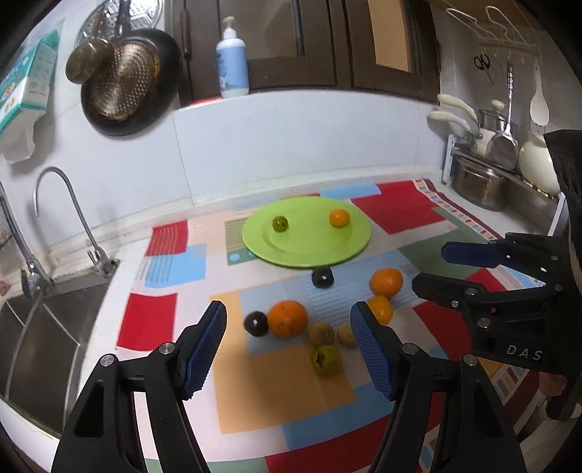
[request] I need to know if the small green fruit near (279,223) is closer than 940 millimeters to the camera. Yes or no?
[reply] yes
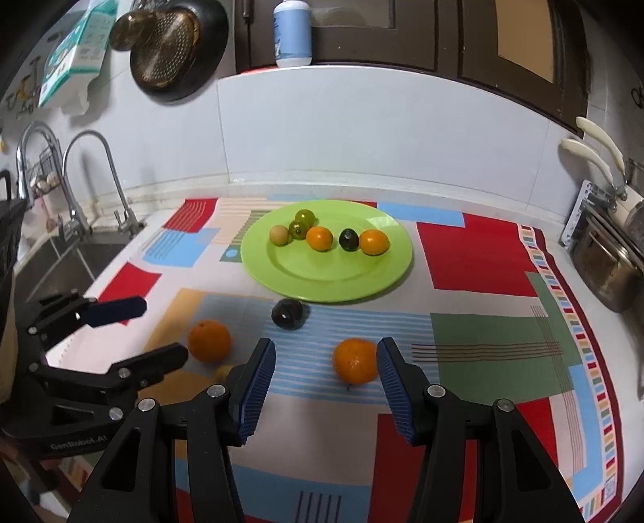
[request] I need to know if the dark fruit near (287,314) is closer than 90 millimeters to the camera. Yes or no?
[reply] no
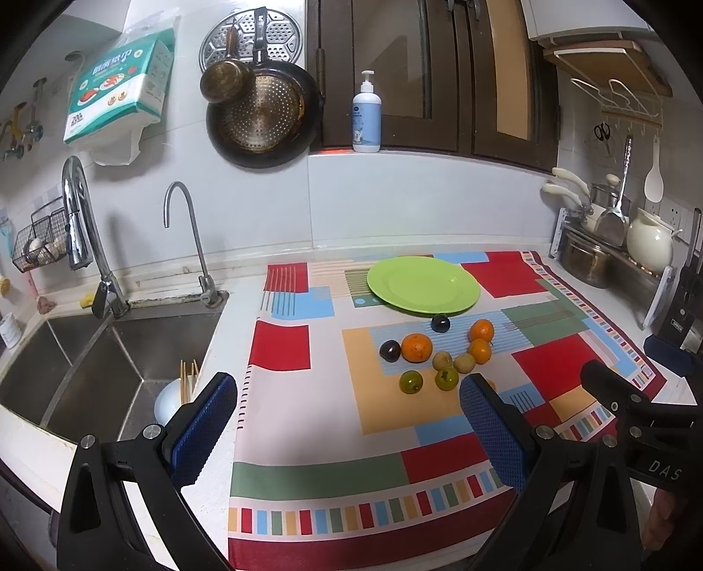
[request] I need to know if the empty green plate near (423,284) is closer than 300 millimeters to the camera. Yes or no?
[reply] no
